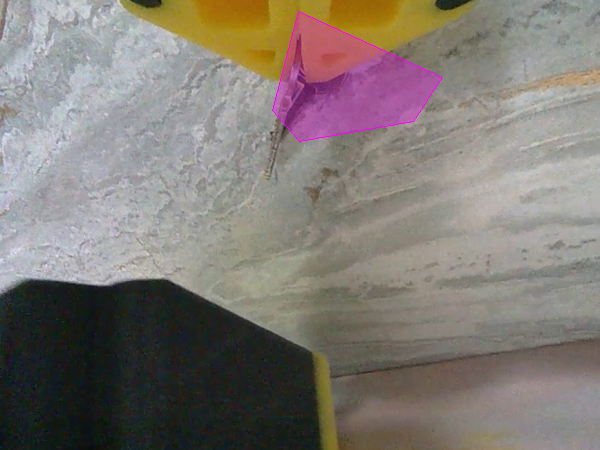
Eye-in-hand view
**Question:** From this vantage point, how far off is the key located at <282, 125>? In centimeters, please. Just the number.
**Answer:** 10.9

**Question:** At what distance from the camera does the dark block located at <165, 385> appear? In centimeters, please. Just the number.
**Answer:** 5.4

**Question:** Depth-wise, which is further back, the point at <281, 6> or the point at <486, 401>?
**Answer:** point at <486, 401>

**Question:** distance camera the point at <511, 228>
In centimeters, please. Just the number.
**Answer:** 9.6

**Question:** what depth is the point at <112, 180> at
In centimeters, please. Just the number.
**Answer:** 15.1

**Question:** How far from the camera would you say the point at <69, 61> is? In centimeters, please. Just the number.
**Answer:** 13.8

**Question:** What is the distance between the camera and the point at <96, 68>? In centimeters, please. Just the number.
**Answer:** 13.4

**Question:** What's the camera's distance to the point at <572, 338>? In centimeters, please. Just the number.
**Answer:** 10.0

